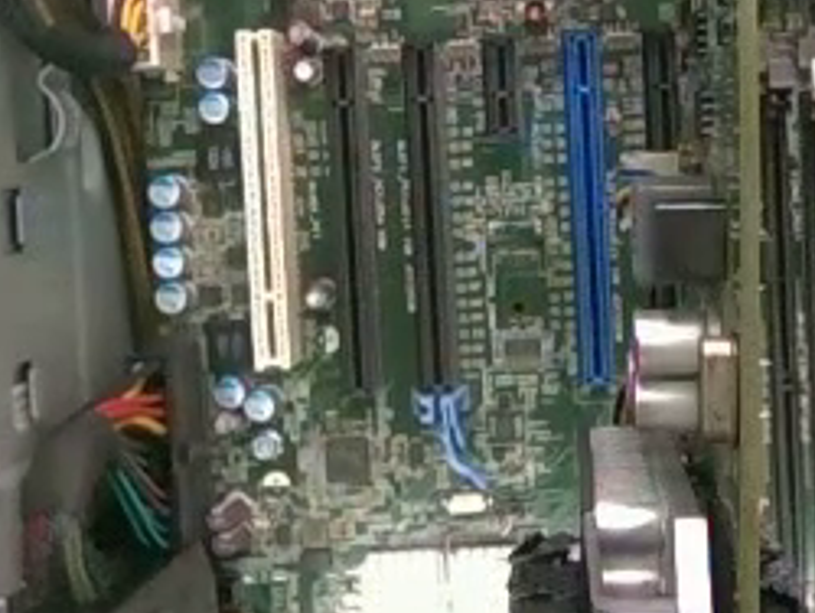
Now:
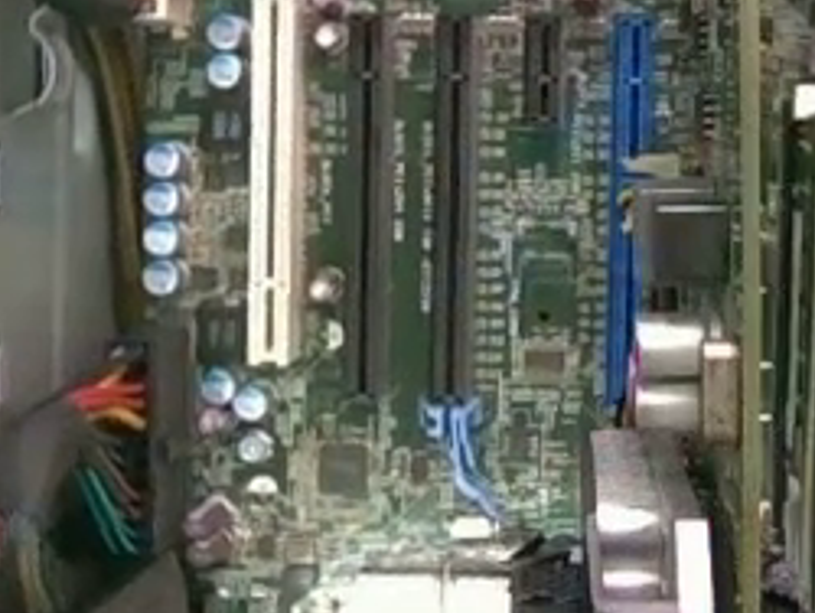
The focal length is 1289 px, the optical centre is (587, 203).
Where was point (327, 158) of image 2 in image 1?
[312, 179]
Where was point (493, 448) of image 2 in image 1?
[482, 430]
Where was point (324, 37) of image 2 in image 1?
[302, 71]
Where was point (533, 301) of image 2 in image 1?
[507, 295]
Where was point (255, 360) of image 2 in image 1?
[262, 366]
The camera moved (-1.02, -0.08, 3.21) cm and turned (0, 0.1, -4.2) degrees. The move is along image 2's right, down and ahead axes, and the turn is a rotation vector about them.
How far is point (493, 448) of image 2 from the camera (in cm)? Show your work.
Same point in image 1: (482, 430)
Lens distortion: small
Without the rotation = (482, 430) rotated by (0, -0.1, 4.2) degrees = (463, 422)
Shift in x = 463 - 493 = -30 px
Pixels from centre = 463 - 587 = -124 px
Depth = (focal length * move right - pixels from centre * move ahead) / shift = (1289 * (-1.02) - (-124) * 3.21) / (-30) = (-1314.78 - (-398.04)) / (-30) = -916.74 / (-30) = 30.6 cm
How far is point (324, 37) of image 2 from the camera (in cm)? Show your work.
Same point in image 1: (302, 71)
Lens distortion: small
Without the rotation = (302, 71) rotated by (0, -0.1, 4.2) degrees = (310, 50)
Shift in x = 310 - 324 = -14 px
Pixels from centre = 310 - 587 = -277 px
Depth = (focal length * move right - pixels from centre * move ahead) / shift = (1289 * (-1.02) - (-277) * 3.21) / (-14) = (-1314.78 - (-889.17)) / (-14) = -425.61 / (-14) = 30.4 cm
